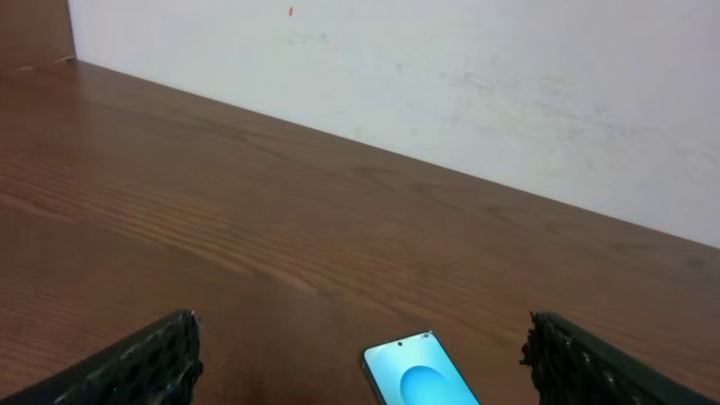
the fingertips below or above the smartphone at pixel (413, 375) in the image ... above
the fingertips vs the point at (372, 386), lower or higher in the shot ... higher
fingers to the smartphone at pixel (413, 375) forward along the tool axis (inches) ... 4
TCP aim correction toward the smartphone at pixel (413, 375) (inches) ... right: 1, down: 6
